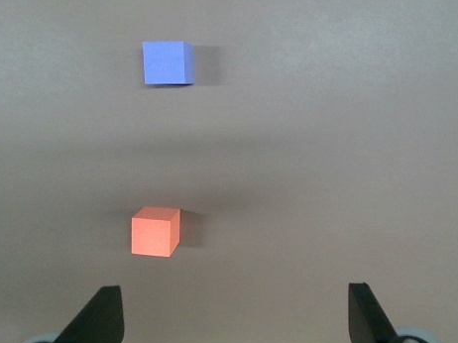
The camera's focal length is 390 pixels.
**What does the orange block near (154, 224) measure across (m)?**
Something like 0.073 m.

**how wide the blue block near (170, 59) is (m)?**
About 0.072 m.

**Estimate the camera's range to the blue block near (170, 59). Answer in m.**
The depth is 0.547 m.

